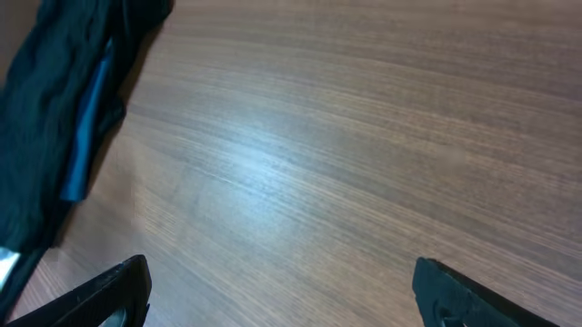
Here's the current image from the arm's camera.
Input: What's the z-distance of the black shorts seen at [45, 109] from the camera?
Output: roughly 0.443 metres
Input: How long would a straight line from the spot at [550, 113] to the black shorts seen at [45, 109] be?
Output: roughly 0.616 metres
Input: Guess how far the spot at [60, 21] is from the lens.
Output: roughly 0.512 metres
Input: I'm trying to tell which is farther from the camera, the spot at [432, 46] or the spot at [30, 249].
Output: the spot at [30, 249]
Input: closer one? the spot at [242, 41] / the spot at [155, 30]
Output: the spot at [242, 41]
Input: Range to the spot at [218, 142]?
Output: roughly 0.361 metres
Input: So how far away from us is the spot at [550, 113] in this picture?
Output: roughly 0.234 metres
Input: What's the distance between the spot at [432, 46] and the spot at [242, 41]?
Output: roughly 0.237 metres
